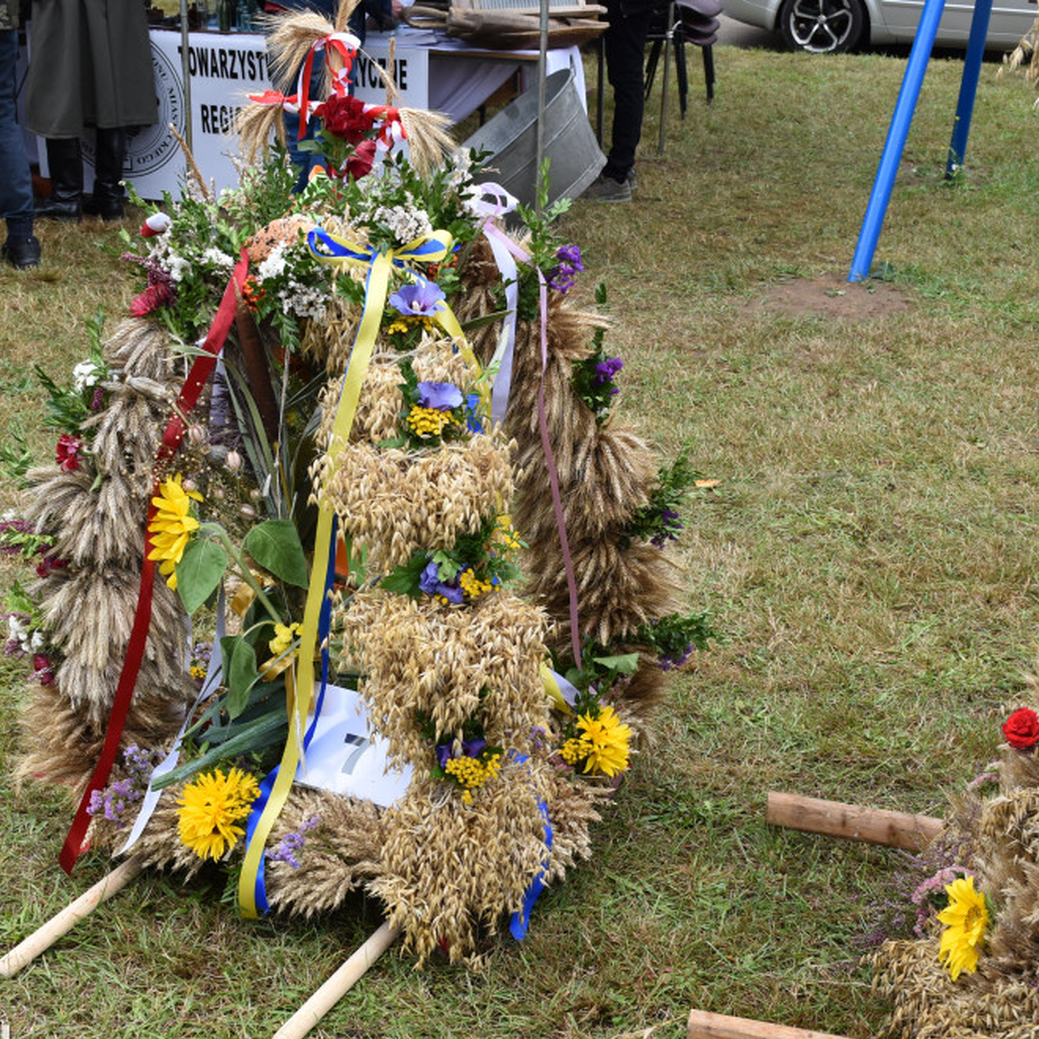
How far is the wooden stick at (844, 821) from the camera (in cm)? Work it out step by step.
Edges: (766, 808), (936, 835)
True size ≈ 37.0 cm
Apparent size = √((936 - 766)² + (835 - 808)²) = 172 px
Focal length ≈ 1300 px
Depth = focal length · true size / apparent size = 1300 · 37.0 / 172 = 279.7 cm
